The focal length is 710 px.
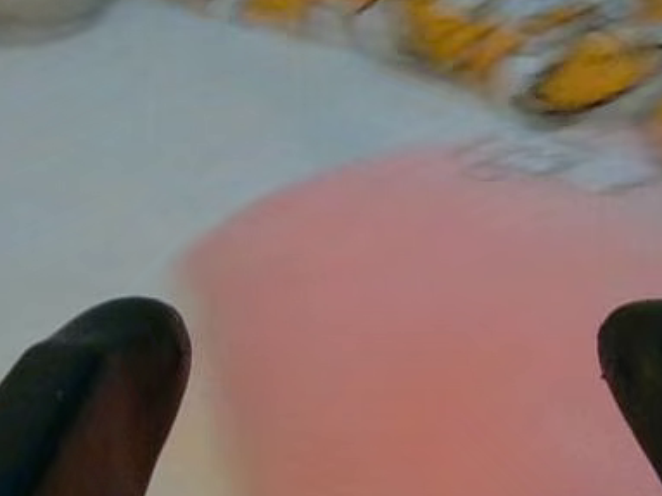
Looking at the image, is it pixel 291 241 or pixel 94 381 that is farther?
pixel 291 241

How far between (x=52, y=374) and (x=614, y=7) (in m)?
0.752

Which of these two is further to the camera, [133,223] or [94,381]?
[133,223]

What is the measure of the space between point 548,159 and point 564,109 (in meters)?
0.306

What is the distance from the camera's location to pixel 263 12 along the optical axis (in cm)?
85.8

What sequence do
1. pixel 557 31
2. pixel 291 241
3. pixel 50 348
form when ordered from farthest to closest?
pixel 557 31, pixel 291 241, pixel 50 348

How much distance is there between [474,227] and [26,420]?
19.1 cm

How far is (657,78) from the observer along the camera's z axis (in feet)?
1.741

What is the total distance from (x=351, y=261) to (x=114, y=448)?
16.8 cm

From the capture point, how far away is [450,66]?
2.239ft

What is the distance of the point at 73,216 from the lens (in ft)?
1.668

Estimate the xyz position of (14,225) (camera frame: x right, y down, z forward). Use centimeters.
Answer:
(-22.3, -1.5, 50.1)

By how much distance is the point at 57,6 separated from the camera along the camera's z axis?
2.763ft

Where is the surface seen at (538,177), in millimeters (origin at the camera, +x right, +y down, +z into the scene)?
(80, -27, 271)

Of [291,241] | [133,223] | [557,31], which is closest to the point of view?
[291,241]

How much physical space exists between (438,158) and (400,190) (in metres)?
0.034

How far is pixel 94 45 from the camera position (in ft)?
2.726

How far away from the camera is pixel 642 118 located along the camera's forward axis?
521mm

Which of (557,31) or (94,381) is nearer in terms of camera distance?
(94,381)

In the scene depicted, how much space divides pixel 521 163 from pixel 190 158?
351 mm

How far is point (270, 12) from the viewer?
85.3 cm

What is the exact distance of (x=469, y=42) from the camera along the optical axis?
672 millimetres

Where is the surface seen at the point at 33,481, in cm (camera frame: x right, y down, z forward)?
(-2.6, 2.0, 6.1)
